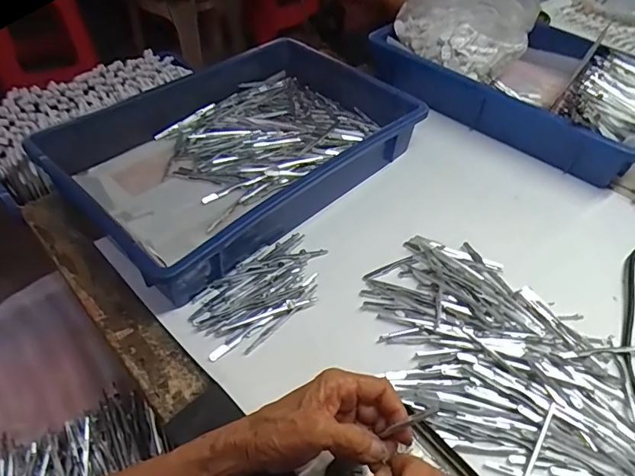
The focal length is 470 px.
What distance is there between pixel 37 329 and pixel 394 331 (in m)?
0.481

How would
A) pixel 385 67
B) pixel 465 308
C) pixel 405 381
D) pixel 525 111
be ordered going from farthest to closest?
pixel 385 67 → pixel 525 111 → pixel 465 308 → pixel 405 381

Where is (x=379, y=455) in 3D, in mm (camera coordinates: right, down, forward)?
(44, 153, 330)

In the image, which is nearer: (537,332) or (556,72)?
(537,332)

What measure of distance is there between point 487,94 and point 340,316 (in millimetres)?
402

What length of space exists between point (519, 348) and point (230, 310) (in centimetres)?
28.4

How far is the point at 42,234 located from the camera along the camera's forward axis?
1.848ft

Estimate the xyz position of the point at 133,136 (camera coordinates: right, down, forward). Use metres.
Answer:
(-0.259, -0.144, 0.663)

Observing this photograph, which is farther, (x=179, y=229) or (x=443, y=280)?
(x=179, y=229)

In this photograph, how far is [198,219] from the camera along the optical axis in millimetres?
581

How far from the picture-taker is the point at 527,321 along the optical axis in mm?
474

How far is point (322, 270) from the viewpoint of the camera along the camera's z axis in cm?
52.7

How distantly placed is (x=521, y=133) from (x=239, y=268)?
453 mm

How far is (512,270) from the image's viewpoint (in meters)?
0.531

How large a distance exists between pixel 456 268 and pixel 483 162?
22.2cm

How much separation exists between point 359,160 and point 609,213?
0.337 meters

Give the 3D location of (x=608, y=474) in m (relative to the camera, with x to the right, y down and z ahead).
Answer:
(0.242, 0.196, 0.390)

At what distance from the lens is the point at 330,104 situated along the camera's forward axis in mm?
732

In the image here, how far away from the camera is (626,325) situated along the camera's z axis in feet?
1.627

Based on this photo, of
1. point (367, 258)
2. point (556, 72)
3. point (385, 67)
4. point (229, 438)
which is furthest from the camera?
point (556, 72)

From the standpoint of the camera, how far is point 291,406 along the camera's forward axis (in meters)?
0.335

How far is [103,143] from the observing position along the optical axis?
63.6 cm

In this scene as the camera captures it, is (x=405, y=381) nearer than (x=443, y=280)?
Yes
